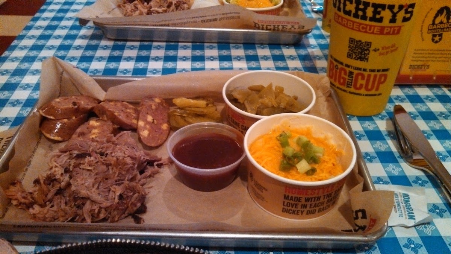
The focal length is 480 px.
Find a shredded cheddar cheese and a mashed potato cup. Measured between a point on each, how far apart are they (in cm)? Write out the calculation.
Shredded cheddar cheese: pixel (274, 155), depth ~ 44.1 cm
Mashed potato cup: pixel (293, 190), depth ~ 40.7 cm
Offset across the image ~ 3.0 cm
Depth offset = 44.1 - 40.7 = 3.4 cm
Straight-line distance = sqrt(offset across the image**2 + depth offset**2) = sqrt(3.0**2 + 3.4**2) = 4.5 cm
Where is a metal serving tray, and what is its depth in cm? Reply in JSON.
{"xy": [200, 34], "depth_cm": 69.7}
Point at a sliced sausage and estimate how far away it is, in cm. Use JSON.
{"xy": [68, 107], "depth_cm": 52.0}
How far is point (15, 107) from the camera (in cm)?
56.7
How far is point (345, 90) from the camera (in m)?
0.531
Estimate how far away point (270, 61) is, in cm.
66.8
